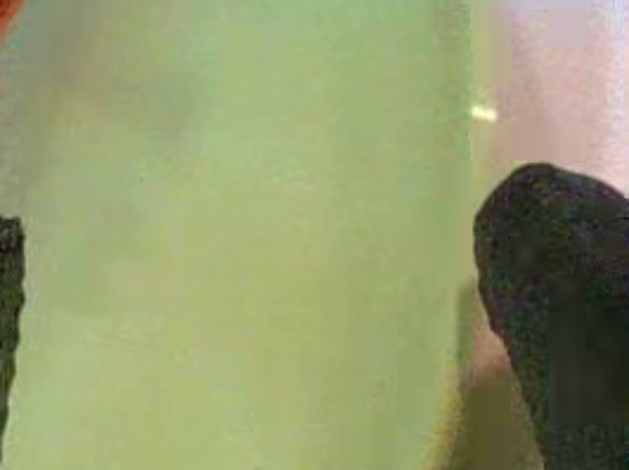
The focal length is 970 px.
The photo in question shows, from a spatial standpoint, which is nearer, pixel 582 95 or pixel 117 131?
pixel 582 95

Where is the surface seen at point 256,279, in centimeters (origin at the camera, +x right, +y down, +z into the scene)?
(-1.1, 0.8, 16.8)

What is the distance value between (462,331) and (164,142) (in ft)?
0.344

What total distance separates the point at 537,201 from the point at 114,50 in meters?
0.165

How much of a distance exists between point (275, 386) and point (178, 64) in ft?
0.281

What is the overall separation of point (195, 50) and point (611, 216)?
132 mm

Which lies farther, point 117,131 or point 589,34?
point 117,131

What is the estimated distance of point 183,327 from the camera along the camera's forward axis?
18.3 cm

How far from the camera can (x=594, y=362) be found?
0.083 metres

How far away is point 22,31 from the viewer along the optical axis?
0.276 metres

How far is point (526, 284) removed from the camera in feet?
0.314

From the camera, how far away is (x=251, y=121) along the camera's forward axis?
0.593 feet

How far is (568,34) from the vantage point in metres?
0.145

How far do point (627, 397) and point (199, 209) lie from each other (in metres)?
0.121

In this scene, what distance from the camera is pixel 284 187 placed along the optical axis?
166 millimetres

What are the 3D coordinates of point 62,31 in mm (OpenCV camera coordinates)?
(-73, -58, 264)

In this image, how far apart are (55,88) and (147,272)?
0.299 ft

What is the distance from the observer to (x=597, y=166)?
0.450ft

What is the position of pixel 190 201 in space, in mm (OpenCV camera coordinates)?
(-25, -7, 191)

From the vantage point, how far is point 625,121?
13.6 centimetres
